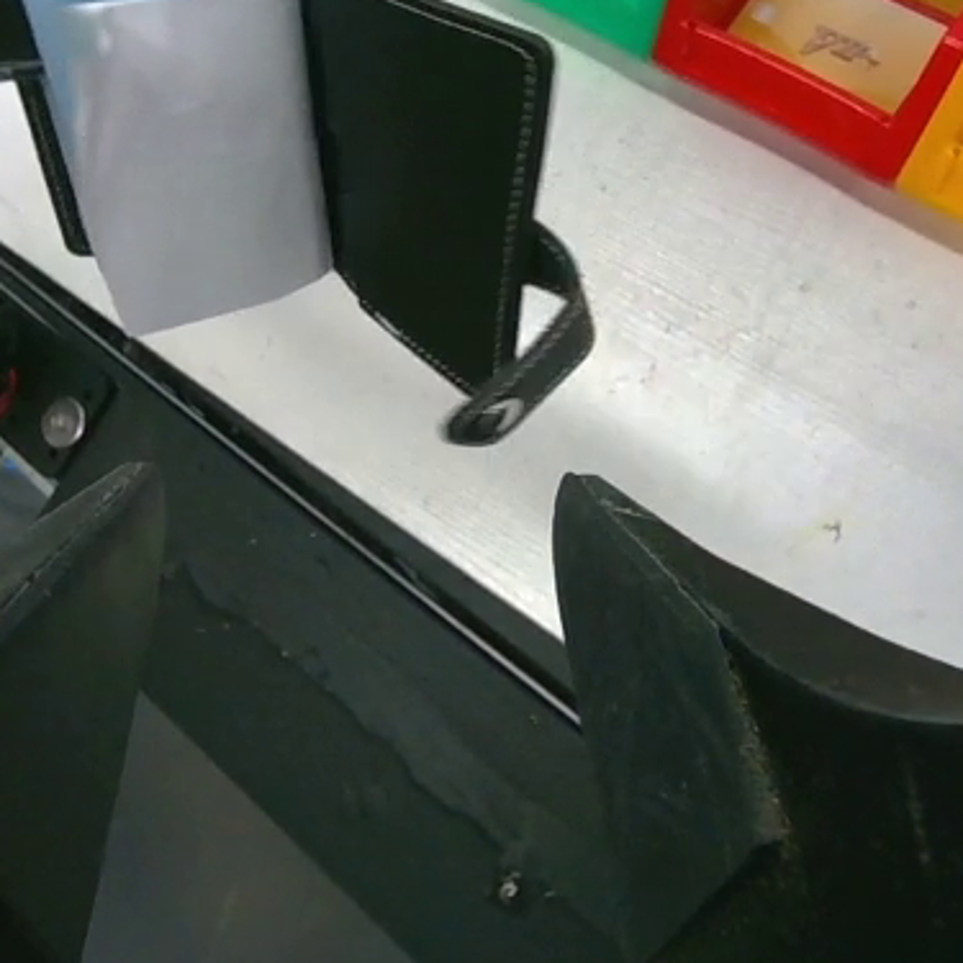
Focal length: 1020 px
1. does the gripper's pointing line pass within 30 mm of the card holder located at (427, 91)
yes
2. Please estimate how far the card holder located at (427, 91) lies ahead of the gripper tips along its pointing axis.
0.091 m
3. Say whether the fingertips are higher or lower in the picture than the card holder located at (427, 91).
lower
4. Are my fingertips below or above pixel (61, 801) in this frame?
above
